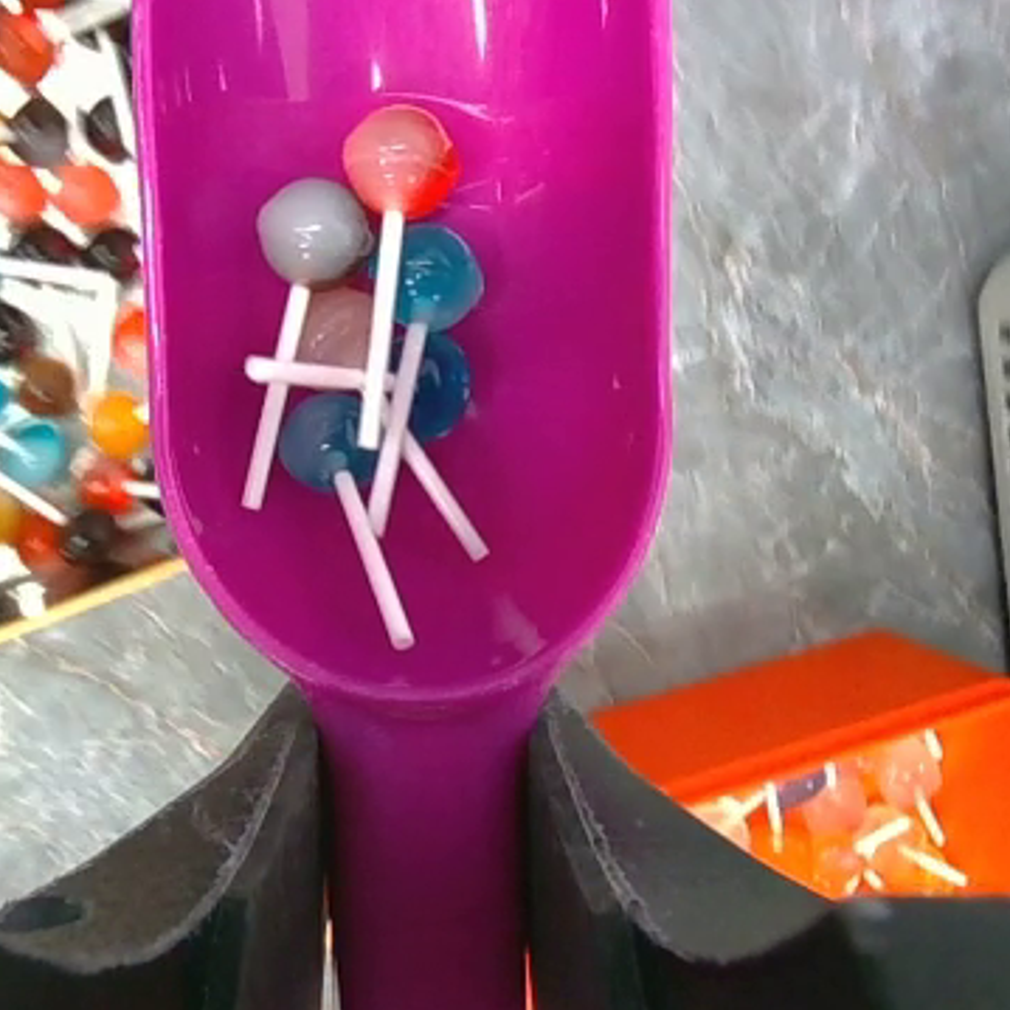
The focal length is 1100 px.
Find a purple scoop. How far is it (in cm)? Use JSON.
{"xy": [493, 1], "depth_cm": 13.3}
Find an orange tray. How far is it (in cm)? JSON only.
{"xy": [763, 724], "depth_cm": 29.6}
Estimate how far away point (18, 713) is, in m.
0.269
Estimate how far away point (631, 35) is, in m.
0.121
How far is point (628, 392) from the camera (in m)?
0.128
